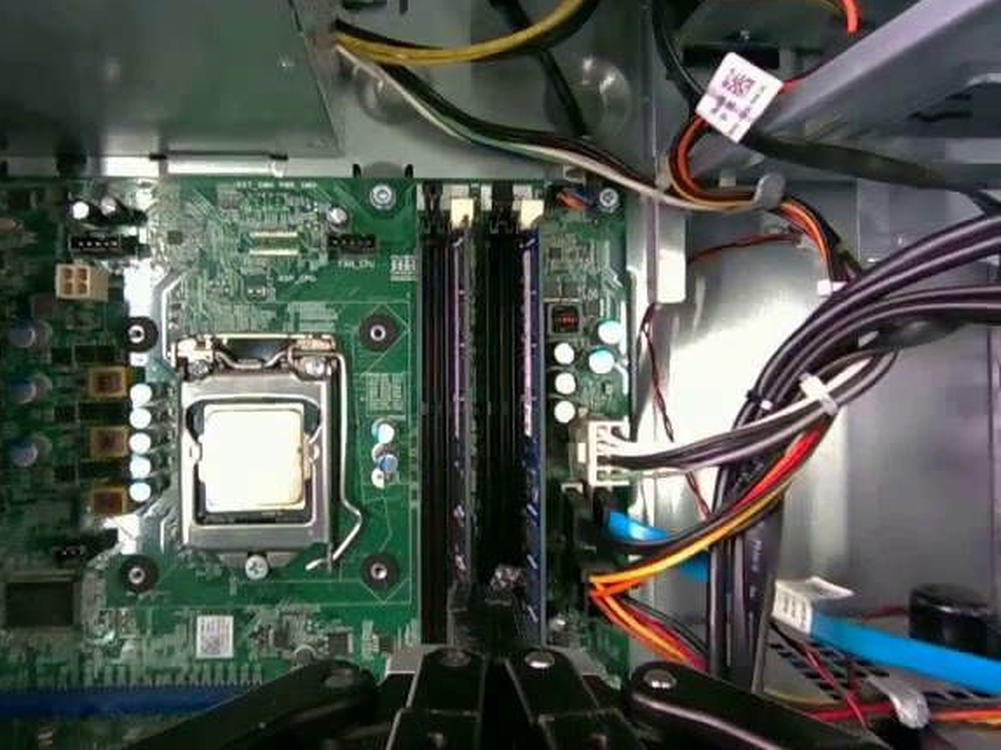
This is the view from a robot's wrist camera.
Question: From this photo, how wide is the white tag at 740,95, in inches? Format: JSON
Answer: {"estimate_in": 0.5}

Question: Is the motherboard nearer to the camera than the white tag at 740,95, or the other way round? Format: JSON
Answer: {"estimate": "white tag"}

